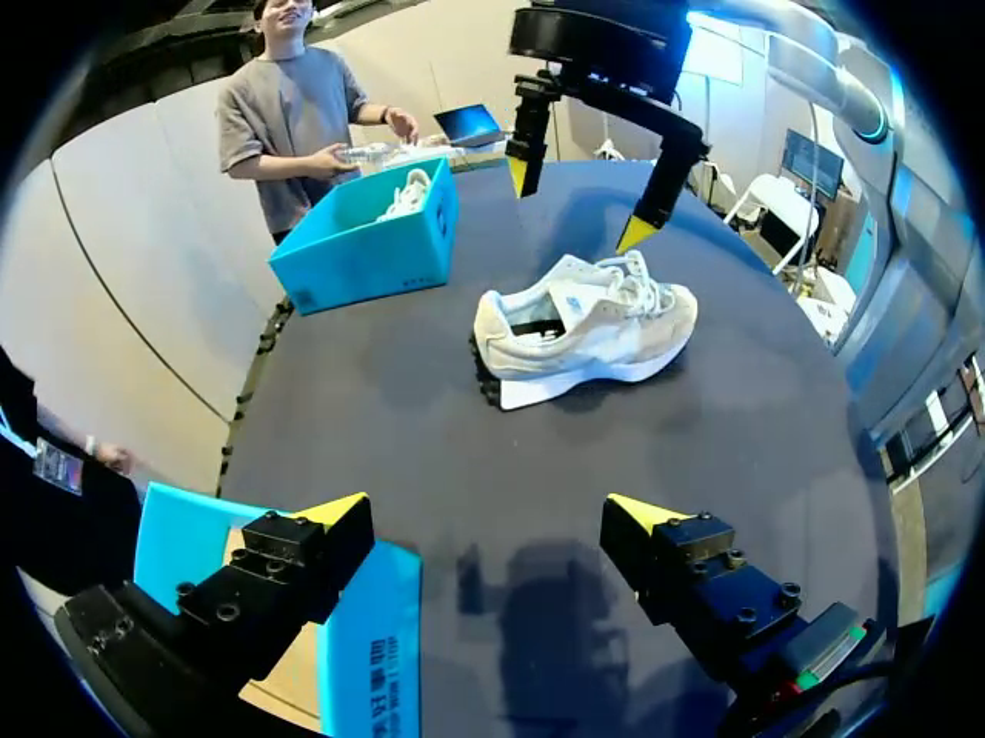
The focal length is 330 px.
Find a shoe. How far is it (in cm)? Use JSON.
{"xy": [585, 323], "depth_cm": 29.0}
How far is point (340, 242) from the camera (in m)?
0.438
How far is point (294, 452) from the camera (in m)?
0.367
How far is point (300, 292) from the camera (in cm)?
51.0
